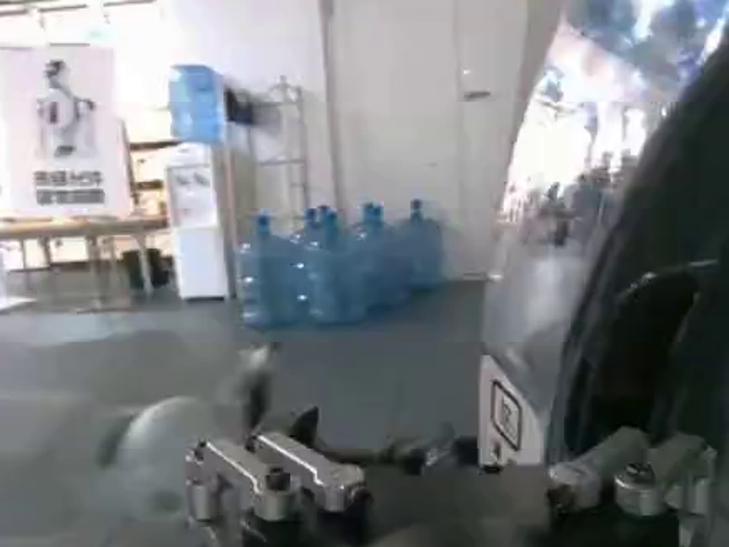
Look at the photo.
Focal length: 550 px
Operator: How far back from the lens is the point at (x=389, y=25)?
Robot: 3.09m
Operator: camera to the point at (x=472, y=281) distance pls
Robot: 3.30m
Operator: How far does the point at (x=254, y=117) lie from the point of view of this shot?
Robot: 3.20m
Operator: Give the depth of the point at (x=306, y=379) relative to the camera.
Robot: 1.94m
